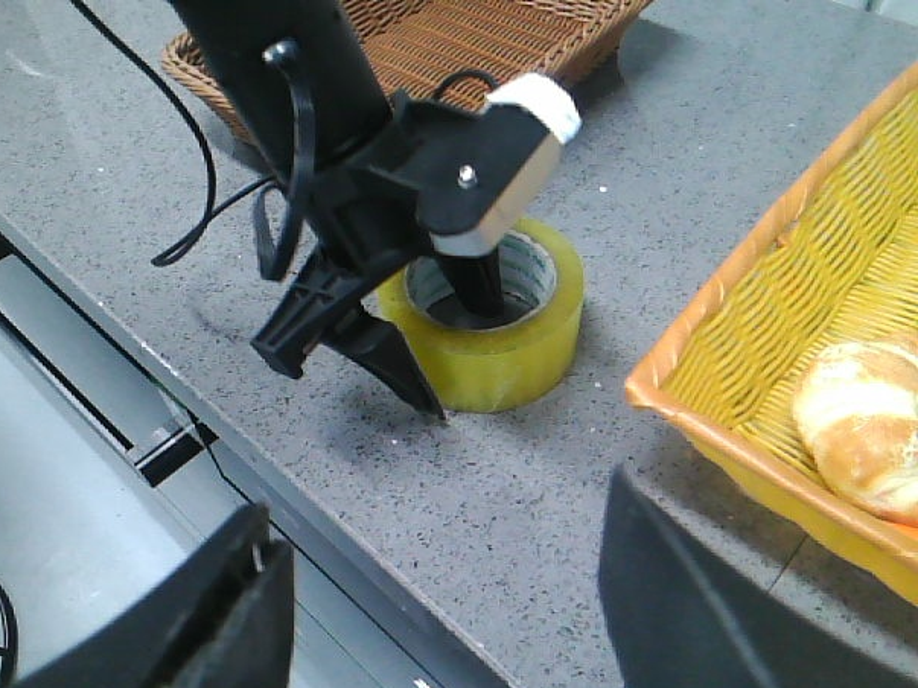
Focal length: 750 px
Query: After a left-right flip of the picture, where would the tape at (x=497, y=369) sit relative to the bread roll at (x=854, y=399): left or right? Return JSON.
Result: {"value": "right"}
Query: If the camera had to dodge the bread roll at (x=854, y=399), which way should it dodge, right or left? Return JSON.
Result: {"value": "left"}
